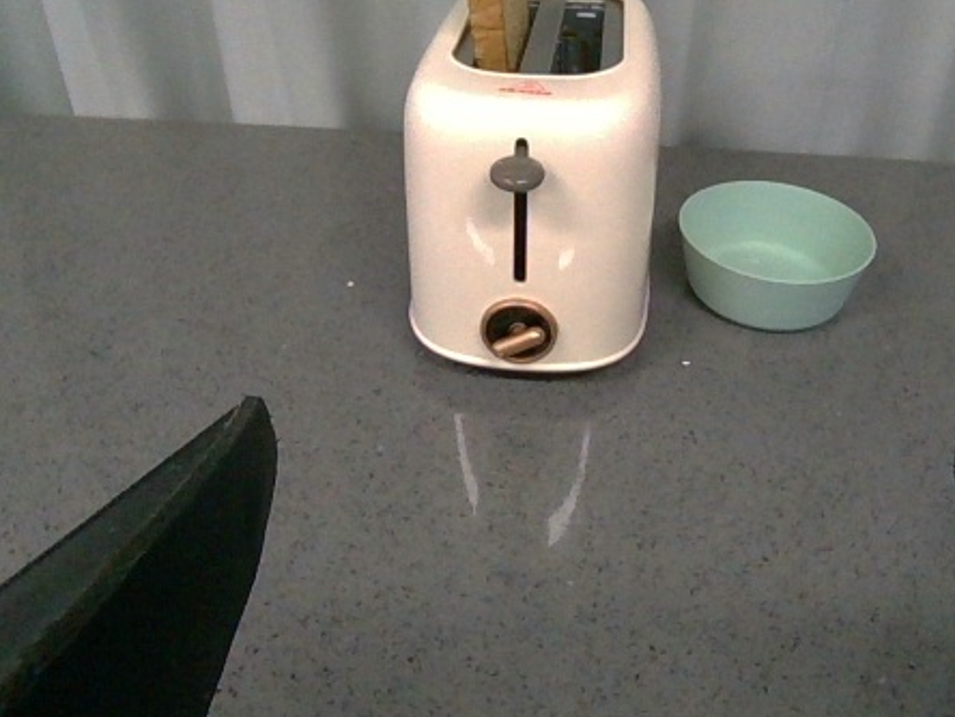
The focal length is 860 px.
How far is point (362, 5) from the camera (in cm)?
70.5
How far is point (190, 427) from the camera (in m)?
0.437
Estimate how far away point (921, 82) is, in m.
0.692
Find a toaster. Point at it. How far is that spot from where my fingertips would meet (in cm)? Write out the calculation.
Where the fingertips would meet: pixel (607, 434), depth ≈ 10.2 cm
Toaster: pixel (530, 164), depth ≈ 38.1 cm
Forward = object depth − fingertip depth = 38.1 − 10.2 = 27.9 cm
Right of the fingertips ≈ -1.0 cm
Down from the fingertips ≈ -6.1 cm
Straight-line distance = √(forward² + right² + down²) = √(27.9² + (-1.0)² + (-6.1)²) = 28.6 cm
